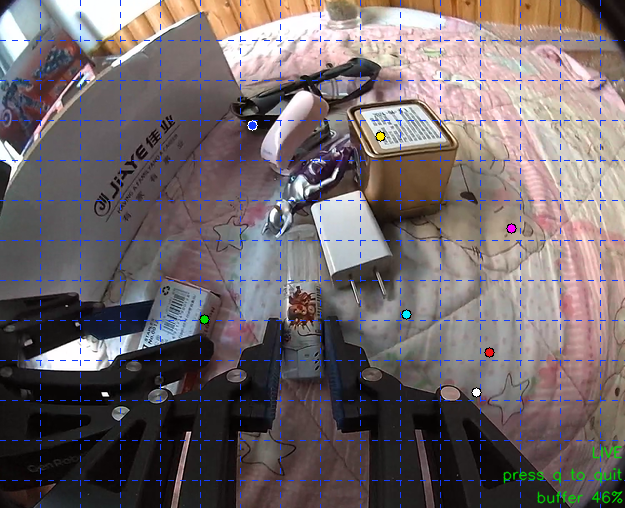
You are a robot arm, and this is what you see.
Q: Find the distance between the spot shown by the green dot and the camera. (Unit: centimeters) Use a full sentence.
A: The image puts the spot shown by the green dot at a depth of 12.1 cm.
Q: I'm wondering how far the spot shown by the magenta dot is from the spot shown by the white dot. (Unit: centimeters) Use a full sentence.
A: A straight line from the spot shown by the white dot to the spot shown by the magenta dot would be 9.2 cm long.
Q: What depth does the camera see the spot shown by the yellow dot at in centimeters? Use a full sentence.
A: The spot shown by the yellow dot sits 10.4 cm from the camera.
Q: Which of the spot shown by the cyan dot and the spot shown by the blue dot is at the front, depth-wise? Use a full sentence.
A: When the spot shown by the cyan dot and the spot shown by the blue dot are compared by distance to the camera, the closer is the spot shown by the cyan dot.
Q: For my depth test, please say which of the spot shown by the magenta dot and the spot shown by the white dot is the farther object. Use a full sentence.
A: Between the spot shown by the magenta dot and the spot shown by the white dot, the object deeper in the scene is the spot shown by the magenta dot.
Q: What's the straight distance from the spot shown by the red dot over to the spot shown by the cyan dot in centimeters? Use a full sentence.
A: The spot shown by the red dot and the spot shown by the cyan dot are 4.7 cm apart.
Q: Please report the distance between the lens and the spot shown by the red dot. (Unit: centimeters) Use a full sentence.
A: Seen from the camera, the spot shown by the red dot lies at a depth of 9.3 cm.
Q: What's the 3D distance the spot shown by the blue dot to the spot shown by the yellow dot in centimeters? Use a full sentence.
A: Measured point to point, the spot shown by the blue dot and the spot shown by the yellow dot are 12.3 cm apart.
